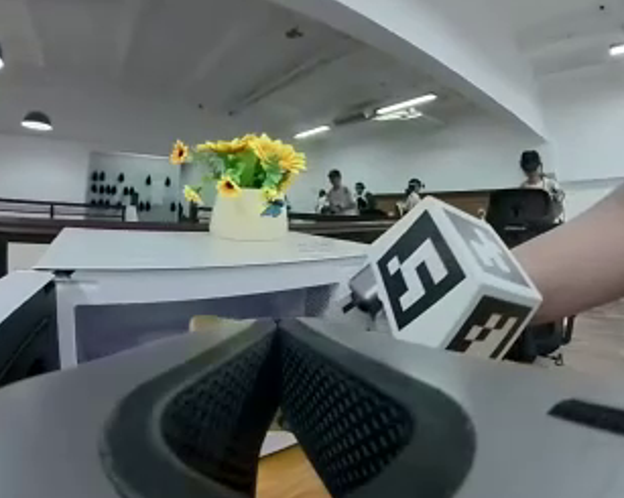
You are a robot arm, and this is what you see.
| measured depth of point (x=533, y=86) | 358.8 cm |
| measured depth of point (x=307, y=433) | 10.0 cm |
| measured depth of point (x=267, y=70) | 407.4 cm |
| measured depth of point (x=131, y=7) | 235.2 cm |
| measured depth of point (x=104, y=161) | 440.1 cm |
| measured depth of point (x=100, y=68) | 343.9 cm |
